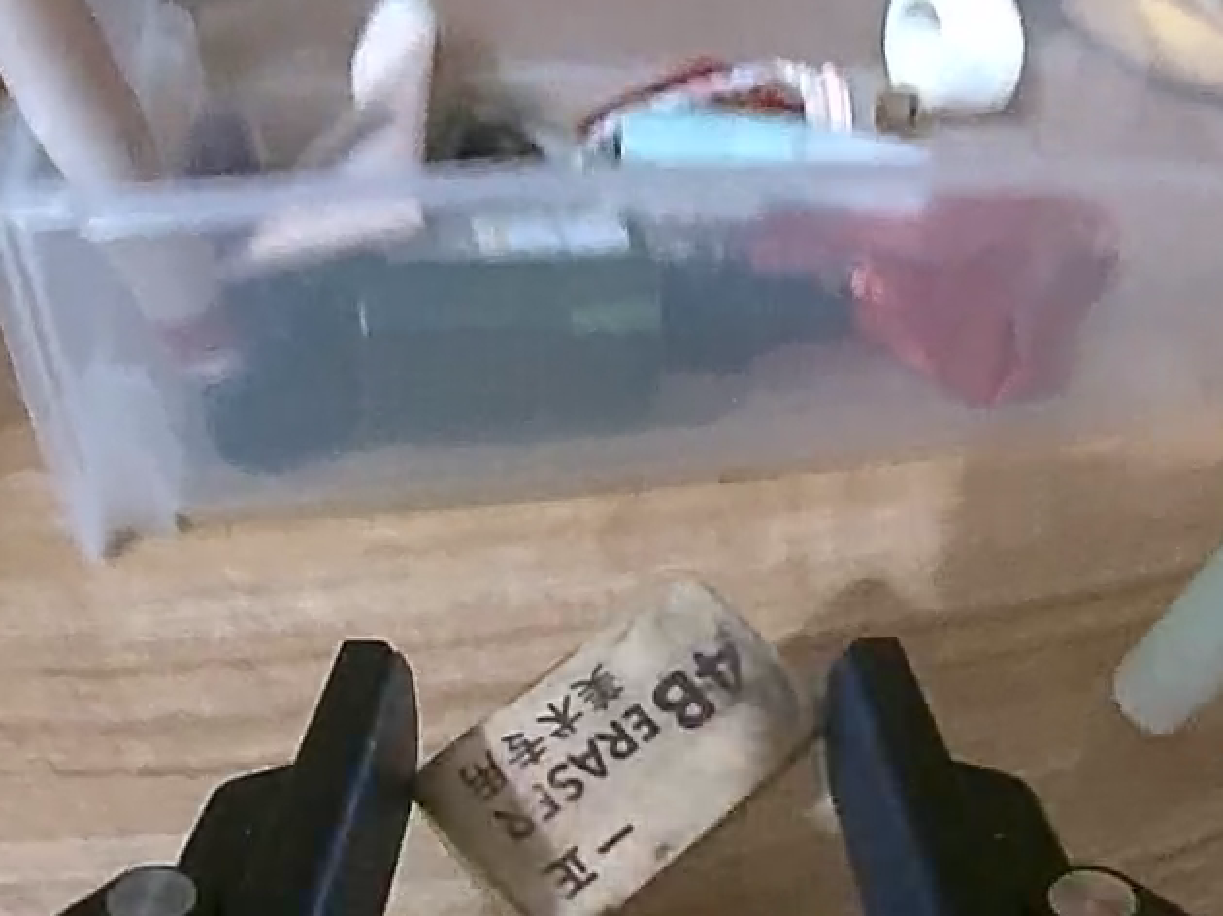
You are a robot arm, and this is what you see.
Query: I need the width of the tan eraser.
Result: 2.3 cm
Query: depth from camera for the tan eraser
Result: 12.0 cm
